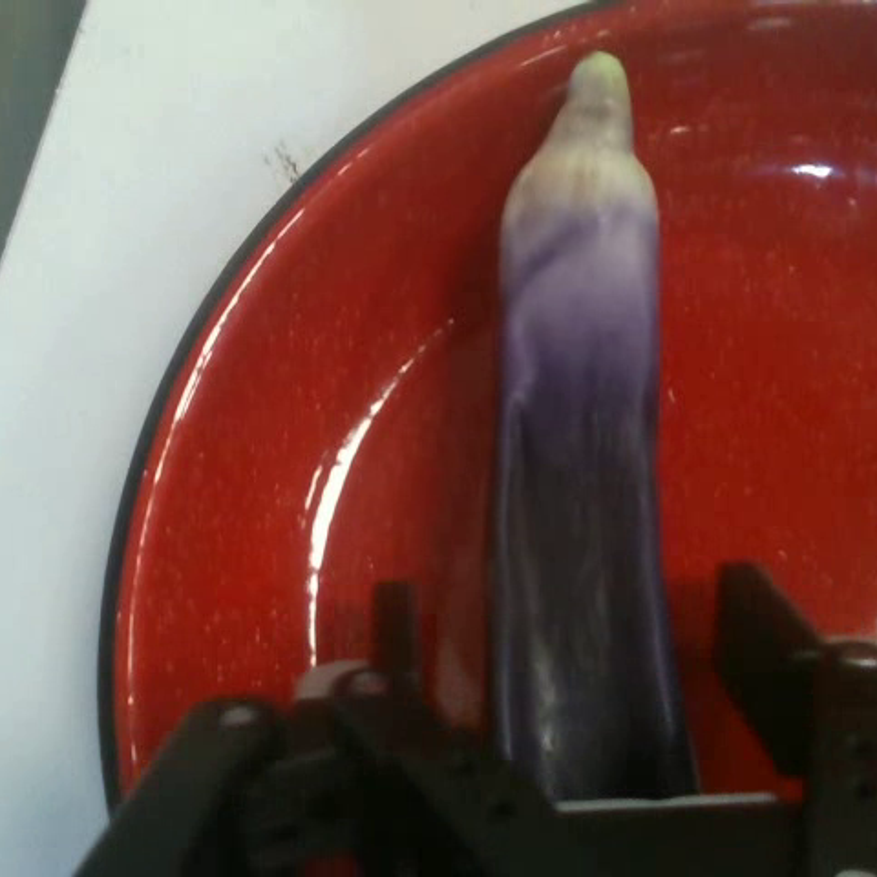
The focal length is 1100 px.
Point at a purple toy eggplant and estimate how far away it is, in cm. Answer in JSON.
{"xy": [589, 717], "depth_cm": 18.1}
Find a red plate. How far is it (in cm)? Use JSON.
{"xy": [316, 448], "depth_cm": 22.2}
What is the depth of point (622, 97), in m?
0.213
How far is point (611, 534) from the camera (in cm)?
18.9
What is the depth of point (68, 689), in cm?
22.2
